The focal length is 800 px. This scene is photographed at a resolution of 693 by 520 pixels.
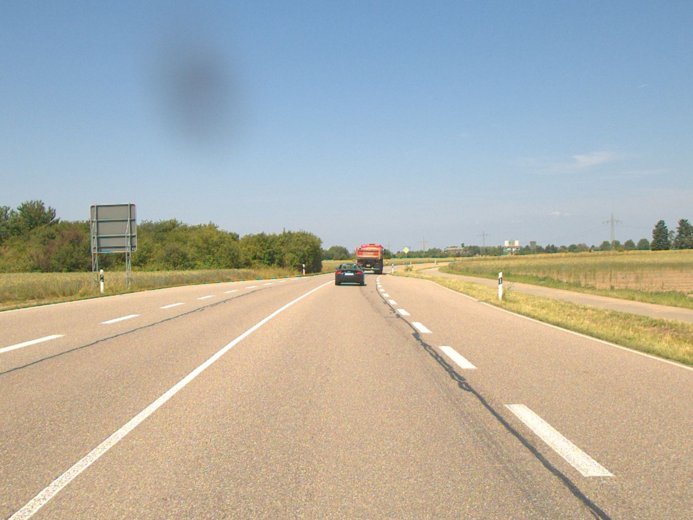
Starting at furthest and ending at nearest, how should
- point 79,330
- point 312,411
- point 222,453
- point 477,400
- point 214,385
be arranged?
point 79,330, point 214,385, point 477,400, point 312,411, point 222,453

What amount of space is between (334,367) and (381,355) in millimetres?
1777

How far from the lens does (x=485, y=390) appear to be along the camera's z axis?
9764 millimetres

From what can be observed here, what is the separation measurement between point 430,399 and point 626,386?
290 cm

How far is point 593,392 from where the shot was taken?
31.8 feet

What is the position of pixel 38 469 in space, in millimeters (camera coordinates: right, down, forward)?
(-2237, 1450, 5825)

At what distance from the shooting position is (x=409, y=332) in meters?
17.7

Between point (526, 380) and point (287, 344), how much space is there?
208 inches

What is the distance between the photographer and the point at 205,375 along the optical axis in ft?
34.7

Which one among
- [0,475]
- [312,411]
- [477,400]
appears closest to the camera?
[0,475]

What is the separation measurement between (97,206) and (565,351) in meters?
31.5

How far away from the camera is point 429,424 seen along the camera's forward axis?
7616mm

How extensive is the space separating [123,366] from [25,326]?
25.8ft

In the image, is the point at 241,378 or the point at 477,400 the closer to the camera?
the point at 477,400

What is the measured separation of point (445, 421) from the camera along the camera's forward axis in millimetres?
7847

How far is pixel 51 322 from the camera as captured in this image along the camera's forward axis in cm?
1925

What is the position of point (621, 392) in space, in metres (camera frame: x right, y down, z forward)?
(3.33, 1.53, 9.73)

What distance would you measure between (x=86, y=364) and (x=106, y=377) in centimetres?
144

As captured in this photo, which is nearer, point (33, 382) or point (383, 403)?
point (383, 403)

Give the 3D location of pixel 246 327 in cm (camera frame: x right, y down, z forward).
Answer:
(-227, 147, 1823)

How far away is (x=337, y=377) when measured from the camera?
10.6 metres

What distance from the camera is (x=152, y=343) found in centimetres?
1463

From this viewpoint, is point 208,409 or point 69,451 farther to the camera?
point 208,409
